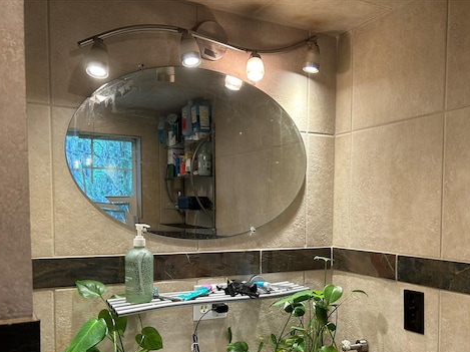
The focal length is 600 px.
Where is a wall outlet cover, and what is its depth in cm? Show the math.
Location: (414, 311)
Edge pixels: (413, 291), (415, 331)
Apparent span = √((415 − 413)² + (331 − 291)²) = 40 px
Actual span ≈ 11.6 cm
Depth = focal length × actual span ÷ apparent span = 600 × 11.6 ÷ 40 = 174.0 cm
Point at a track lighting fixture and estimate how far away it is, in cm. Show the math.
Location: (193, 50)
Edge pixels: (77, 44), (318, 54)
Apparent span = √((318 − 77)² + (54 − 44)²) = 241 px
Actual span ≈ 70.6 cm
Depth = focal length × actual span ÷ apparent span = 600 × 70.6 ÷ 241 = 175.8 cm
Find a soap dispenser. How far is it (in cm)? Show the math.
Location: (139, 269)
Edge pixels: (138, 303), (140, 224)
Apparent span = √((140 − 138)² + (303 − 224)²) = 79 px
Actual span ≈ 21.5 cm
Depth = focal length × actual span ÷ apparent span = 600 × 21.5 ÷ 79 = 163.3 cm
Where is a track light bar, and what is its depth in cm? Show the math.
Location: (193, 49)
Edge pixels: (79, 41), (318, 53)
Apparent span = √((318 − 79)² + (53 − 41)²) = 239 px
Actual span ≈ 68.2 cm
Depth = focal length × actual span ÷ apparent span = 600 × 68.2 ÷ 239 = 171.2 cm
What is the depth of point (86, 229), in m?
1.662
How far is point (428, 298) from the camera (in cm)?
170.5
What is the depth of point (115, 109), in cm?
168.2
